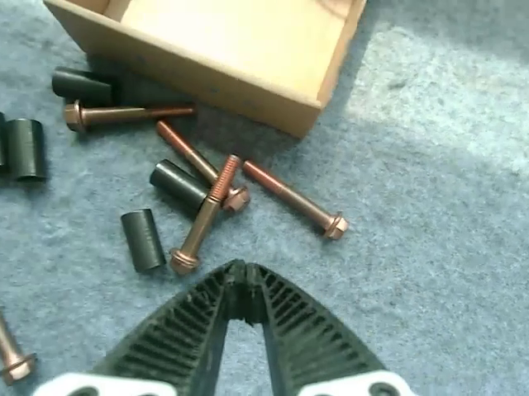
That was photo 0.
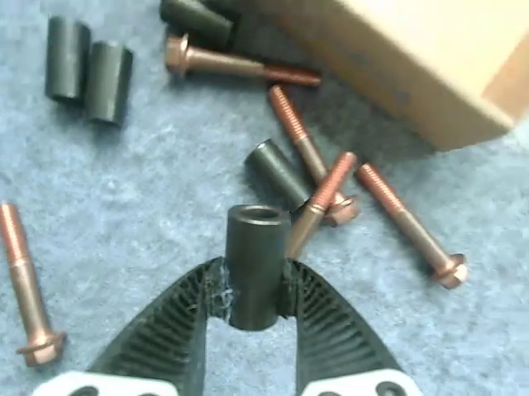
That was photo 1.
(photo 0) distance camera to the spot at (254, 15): 9.9 in
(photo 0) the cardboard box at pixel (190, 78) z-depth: 8.4 in
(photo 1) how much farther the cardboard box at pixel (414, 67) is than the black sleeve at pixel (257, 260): 1.2 in
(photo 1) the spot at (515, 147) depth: 7.7 in
